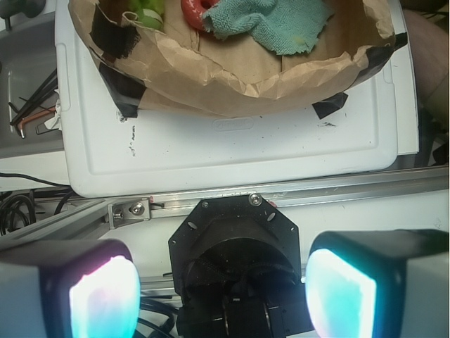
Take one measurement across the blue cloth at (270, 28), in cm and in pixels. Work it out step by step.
Real size ≈ 14.2 cm
Endpoints: (204, 28), (323, 28)
Size in pixels = 323 − 204 = 119 px
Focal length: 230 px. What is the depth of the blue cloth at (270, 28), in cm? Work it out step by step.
Depth = focal length × real size ÷ size in pixels = 230 × 14.2 ÷ 119 = 27.4 cm
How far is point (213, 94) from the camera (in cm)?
17.8
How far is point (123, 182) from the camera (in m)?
0.276
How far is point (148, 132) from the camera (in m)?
0.278
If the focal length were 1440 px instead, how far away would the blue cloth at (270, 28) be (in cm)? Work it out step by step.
Depth = focal length × real size ÷ size in pixels = 1440 × 14.2 ÷ 119 = 171.8 cm
